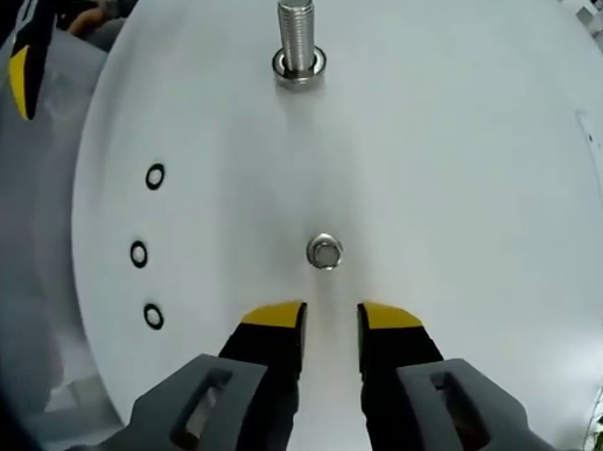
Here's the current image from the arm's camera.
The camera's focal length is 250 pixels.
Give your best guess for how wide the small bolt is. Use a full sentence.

The true width of the small bolt is 0.020 m.

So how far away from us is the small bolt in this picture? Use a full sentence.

The z-distance from the camera to the small bolt is 0.136 m.

